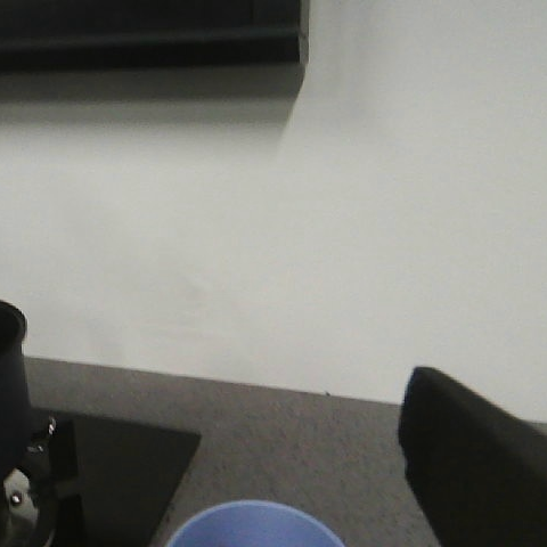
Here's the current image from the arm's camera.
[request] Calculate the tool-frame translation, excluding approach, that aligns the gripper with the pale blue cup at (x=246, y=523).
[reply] right by 2.5 centimetres and down by 15.0 centimetres
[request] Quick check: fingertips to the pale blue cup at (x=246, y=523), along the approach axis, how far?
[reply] 11.7 centimetres
